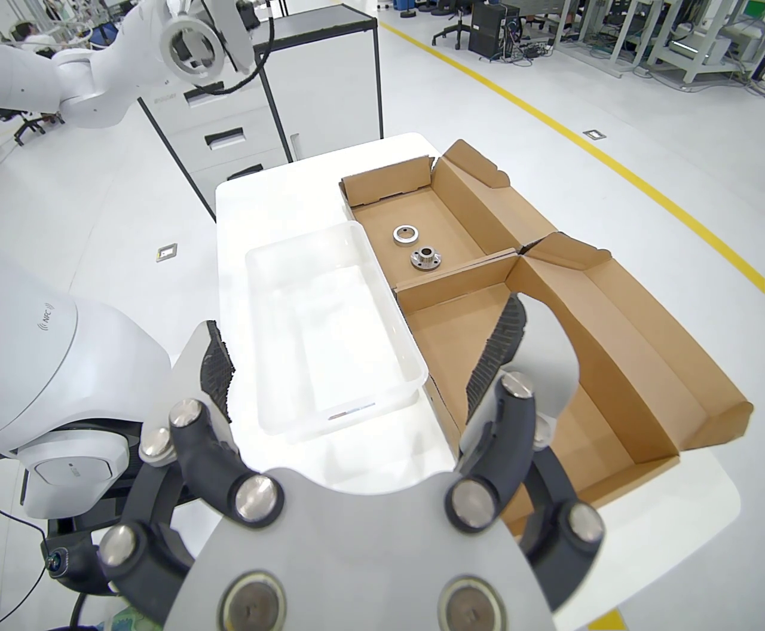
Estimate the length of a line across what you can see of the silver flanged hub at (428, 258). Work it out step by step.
True size ≈ 5.5 cm
Edges: (410, 258), (440, 258)
Size in the image = 440 - 410 = 30 px
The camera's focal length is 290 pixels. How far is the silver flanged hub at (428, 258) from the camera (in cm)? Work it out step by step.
Depth = focal length * true size / size in the image = 290 * 5.5 / 30 = 53.2 cm
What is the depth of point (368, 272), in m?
0.51
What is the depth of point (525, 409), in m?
0.07
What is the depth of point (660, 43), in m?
2.36
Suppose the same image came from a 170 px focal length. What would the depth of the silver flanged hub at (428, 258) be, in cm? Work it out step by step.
Depth = focal length * true size / size in the image = 170 * 5.5 / 30 = 31.2 cm
